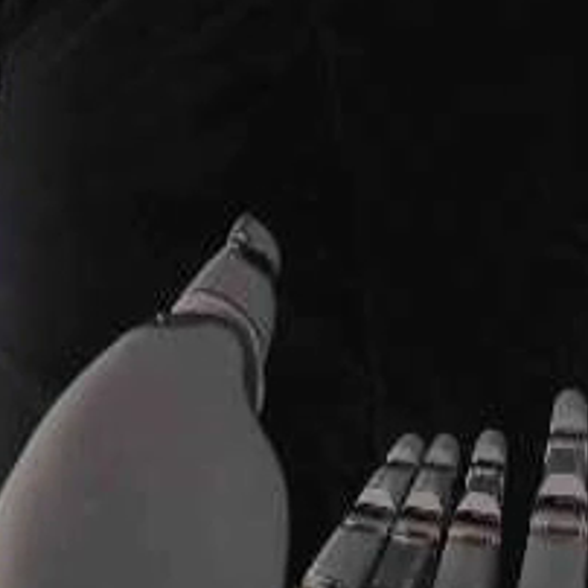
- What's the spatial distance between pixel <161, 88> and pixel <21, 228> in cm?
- approximately 59.2 centimetres
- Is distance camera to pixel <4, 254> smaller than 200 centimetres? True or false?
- true
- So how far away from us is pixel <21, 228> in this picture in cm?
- approximately 97.9 centimetres
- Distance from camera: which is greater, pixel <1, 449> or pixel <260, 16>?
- pixel <1, 449>
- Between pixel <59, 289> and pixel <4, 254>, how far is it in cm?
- approximately 36.7 centimetres
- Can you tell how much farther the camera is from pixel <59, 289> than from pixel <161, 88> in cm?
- approximately 14.3 centimetres
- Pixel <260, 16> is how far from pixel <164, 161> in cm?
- approximately 27.7 centimetres
